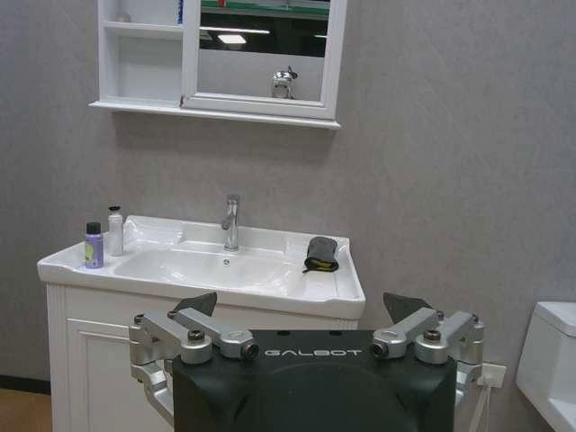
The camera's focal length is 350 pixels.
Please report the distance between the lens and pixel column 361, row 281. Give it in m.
1.27 metres
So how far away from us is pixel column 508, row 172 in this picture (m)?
1.15 metres
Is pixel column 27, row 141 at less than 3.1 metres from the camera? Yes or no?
Yes
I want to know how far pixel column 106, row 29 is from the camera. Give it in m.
1.08 metres
